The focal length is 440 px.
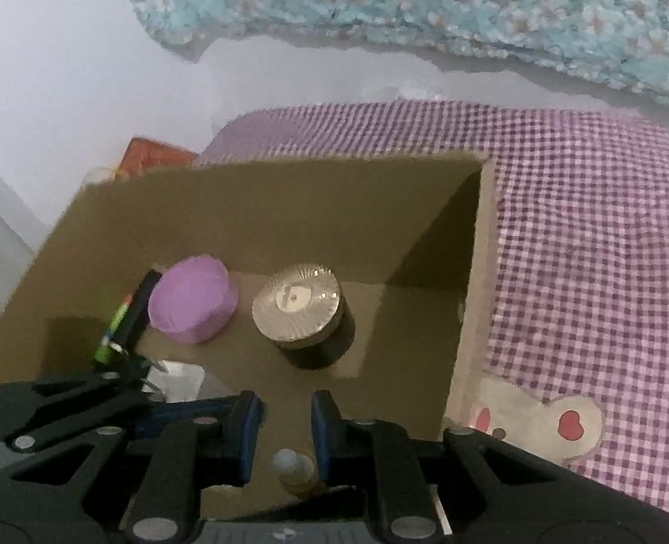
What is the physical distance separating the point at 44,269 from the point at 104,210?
0.240ft

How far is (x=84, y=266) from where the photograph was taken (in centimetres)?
31.9

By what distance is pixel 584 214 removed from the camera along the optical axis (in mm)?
290

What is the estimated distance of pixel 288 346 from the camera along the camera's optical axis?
0.255 meters

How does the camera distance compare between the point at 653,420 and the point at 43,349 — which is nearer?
the point at 653,420

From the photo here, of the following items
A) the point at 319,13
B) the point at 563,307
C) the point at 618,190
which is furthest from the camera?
the point at 319,13

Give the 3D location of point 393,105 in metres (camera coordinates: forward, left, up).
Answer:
(0.440, -0.065, 0.174)

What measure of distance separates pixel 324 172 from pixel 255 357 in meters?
0.138

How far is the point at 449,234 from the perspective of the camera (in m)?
0.235

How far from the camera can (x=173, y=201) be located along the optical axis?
0.298 m

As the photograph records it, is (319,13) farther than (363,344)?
Yes

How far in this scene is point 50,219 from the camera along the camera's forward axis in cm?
75.8

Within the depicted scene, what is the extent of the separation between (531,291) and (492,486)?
0.227 m

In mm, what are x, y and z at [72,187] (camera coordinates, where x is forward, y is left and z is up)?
(790, 535, 184)

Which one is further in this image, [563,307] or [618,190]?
[618,190]

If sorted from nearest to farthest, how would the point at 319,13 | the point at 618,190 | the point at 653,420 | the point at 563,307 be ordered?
the point at 653,420, the point at 563,307, the point at 618,190, the point at 319,13

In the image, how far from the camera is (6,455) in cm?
12.0

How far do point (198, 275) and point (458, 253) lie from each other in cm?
19.8

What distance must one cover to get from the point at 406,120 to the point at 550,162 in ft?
0.494

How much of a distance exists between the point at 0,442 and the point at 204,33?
103.3cm

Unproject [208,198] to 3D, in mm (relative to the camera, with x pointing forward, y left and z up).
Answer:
(281, 82, 49)

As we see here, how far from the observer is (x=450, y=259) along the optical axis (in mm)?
252

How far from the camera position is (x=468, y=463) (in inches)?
2.95
